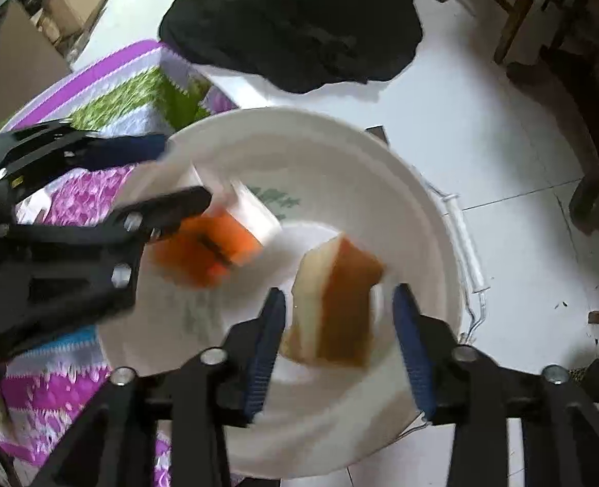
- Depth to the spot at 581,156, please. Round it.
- 70 cm
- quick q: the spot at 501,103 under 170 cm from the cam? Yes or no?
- yes
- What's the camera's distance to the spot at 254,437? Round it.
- 19 cm
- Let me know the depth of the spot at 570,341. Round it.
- 59 cm
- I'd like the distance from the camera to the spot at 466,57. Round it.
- 84 cm
